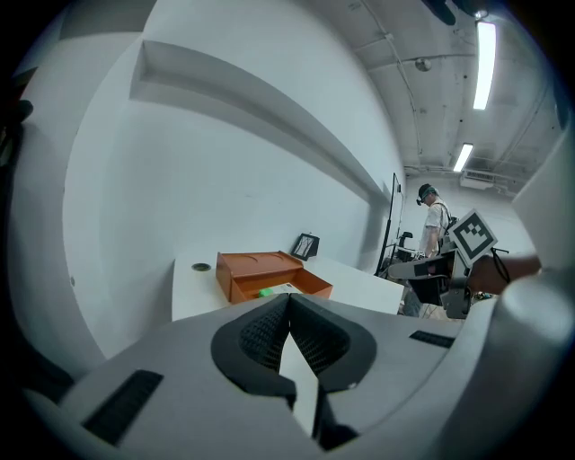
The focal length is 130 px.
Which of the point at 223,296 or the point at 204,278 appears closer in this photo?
the point at 223,296

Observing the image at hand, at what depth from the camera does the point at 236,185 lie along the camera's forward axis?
1.898 ft

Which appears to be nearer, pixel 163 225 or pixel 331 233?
pixel 163 225

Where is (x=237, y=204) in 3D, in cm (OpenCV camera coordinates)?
(-23.2, -11.6, 59.7)

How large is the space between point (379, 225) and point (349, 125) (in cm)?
204.1

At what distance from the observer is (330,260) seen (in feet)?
2.772

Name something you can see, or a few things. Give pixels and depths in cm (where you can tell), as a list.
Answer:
- little round disc (201,267): 45.5 cm
- person (435,220)
- green package (266,292)
- white table (359,286): 51.4 cm
- orange container (269,268): 40.6 cm

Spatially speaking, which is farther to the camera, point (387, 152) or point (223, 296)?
point (387, 152)

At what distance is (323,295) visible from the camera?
343 mm

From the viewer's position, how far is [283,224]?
0.792m

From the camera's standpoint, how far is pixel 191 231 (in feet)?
1.598

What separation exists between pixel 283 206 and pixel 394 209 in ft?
6.022

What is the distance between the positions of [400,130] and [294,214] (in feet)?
11.928

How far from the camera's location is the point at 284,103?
20.41 inches

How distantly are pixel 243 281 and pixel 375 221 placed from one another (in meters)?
2.399

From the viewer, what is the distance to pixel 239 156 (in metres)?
0.560

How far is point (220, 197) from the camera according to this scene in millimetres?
541

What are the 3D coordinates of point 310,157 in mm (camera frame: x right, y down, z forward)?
(151, -488, 850)
